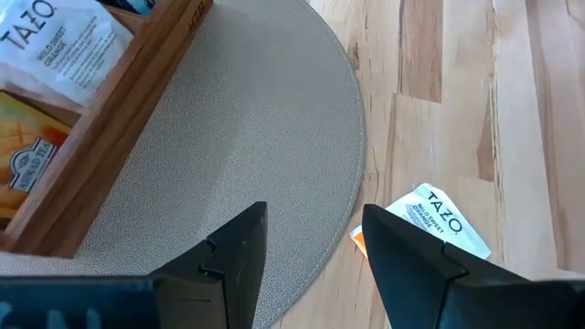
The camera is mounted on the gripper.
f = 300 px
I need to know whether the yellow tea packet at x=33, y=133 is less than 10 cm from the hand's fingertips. No.
